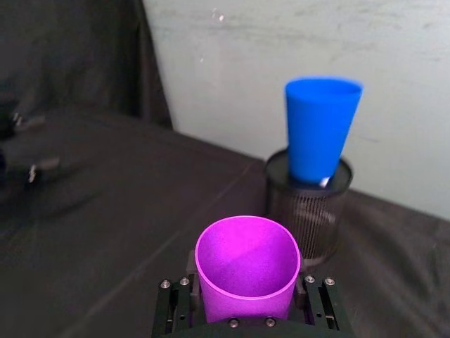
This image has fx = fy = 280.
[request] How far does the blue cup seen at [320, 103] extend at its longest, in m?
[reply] approx. 0.093 m
